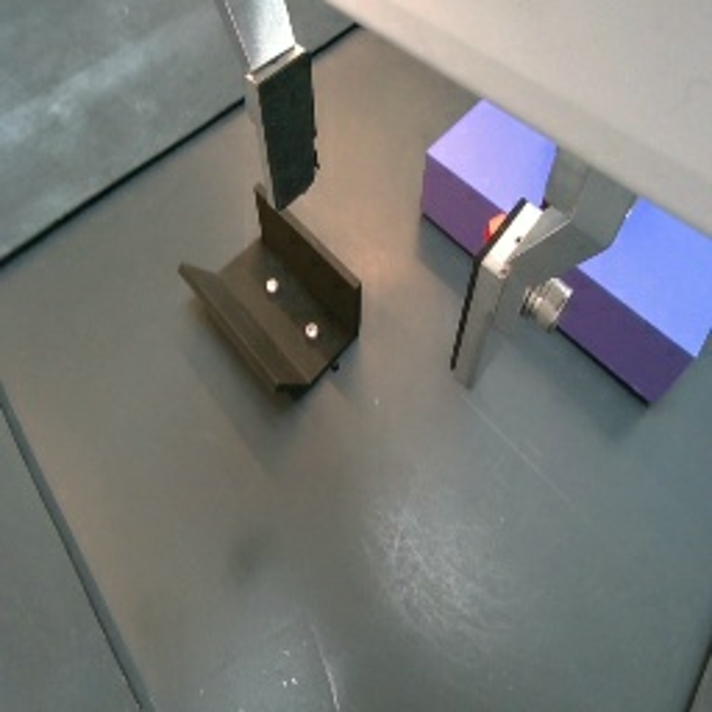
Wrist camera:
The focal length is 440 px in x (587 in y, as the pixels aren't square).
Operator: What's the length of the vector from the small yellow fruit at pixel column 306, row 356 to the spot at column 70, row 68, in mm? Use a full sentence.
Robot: This image doesn't seem to have a small yellow fruit in it.
